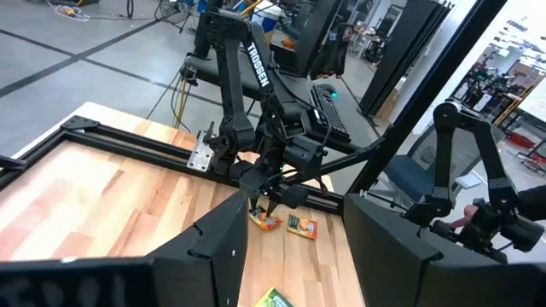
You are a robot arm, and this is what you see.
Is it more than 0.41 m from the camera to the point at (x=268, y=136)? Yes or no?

Yes

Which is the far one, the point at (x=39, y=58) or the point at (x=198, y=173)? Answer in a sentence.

Seen from the camera, of the point at (x=39, y=58) and the point at (x=198, y=173) the further one is the point at (x=39, y=58).

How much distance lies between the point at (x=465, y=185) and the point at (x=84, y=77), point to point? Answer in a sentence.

Taking depth into account, the point at (x=465, y=185) and the point at (x=84, y=77) are 3.21 m apart.

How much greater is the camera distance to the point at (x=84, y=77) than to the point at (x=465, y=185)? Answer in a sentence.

The extra depth of the point at (x=84, y=77) over the point at (x=465, y=185) is 0.40 m.

